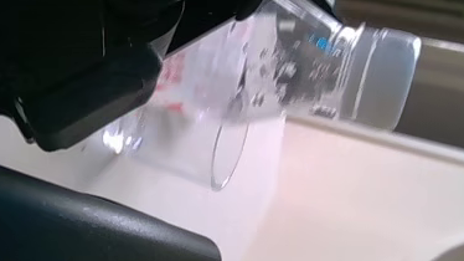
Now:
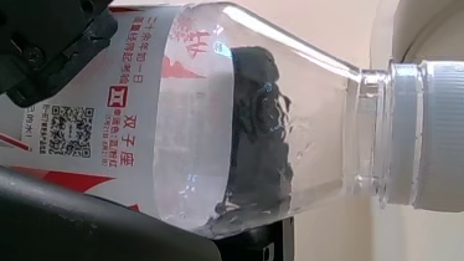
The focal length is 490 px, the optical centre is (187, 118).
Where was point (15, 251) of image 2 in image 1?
on the gripper
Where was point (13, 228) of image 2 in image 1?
on the gripper
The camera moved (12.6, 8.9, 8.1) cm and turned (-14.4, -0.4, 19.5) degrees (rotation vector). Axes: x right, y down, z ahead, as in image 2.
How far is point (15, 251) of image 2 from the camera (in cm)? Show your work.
Match in image 1: it moves with the camera, so can't triangulate
Depth ≈ 5.8 cm
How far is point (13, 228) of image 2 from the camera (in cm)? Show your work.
Match in image 1: it moves with the camera, so can't triangulate
Depth ≈ 5.8 cm
